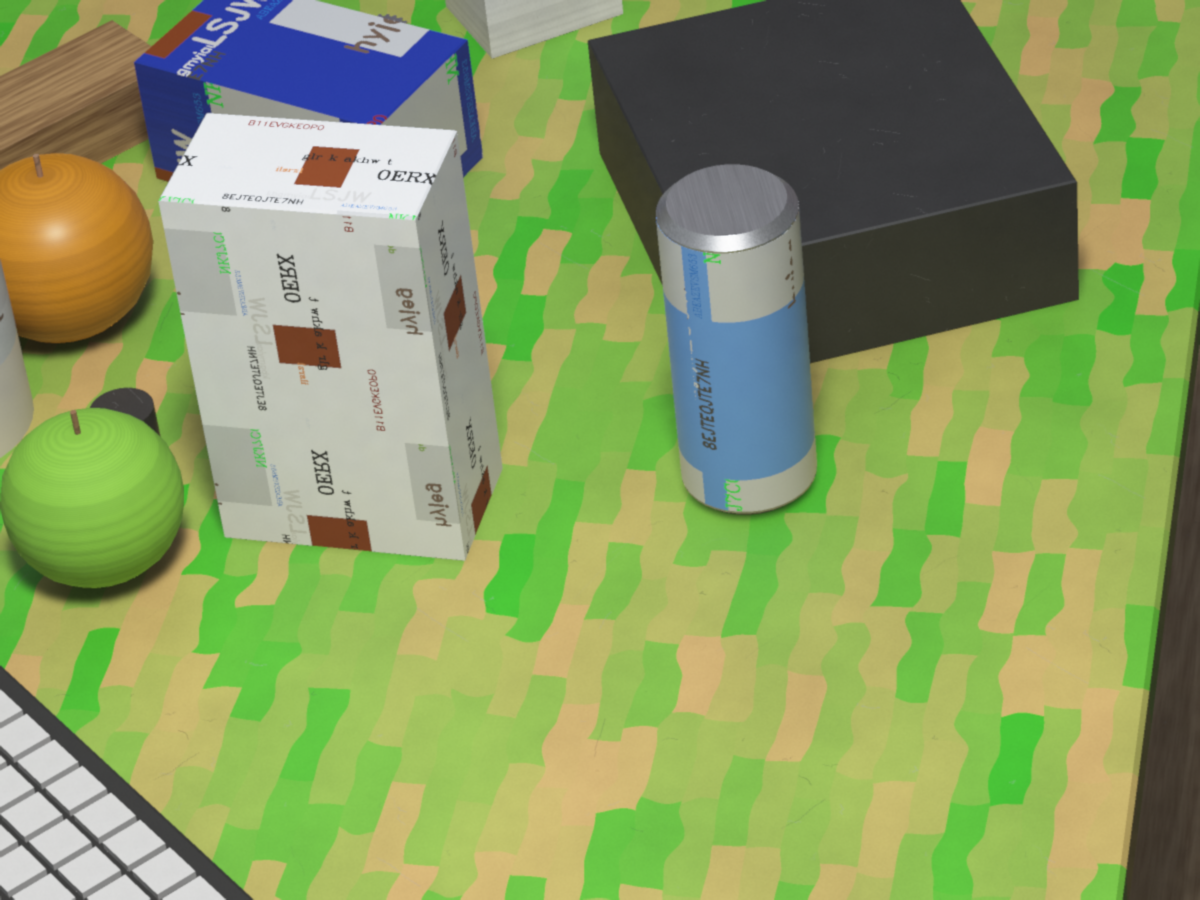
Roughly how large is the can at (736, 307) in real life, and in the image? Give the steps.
Actual size ≈ 13.9 cm
Opposite edges: (722, 165), (757, 513)
Apparent size = sqrt((757 - 722)^2 + (513 - 165)^2) = 350 px
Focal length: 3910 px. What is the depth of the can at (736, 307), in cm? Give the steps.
Depth = focal length * actual size / apparent size = 3910 * 13.9 / 350 = 155.3 cm
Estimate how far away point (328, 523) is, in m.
1.51
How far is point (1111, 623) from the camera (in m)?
1.45
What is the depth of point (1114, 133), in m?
1.69
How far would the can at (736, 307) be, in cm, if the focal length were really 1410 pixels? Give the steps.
Depth = focal length * actual size / apparent size = 1410 * 13.9 / 350 = 56.0 cm
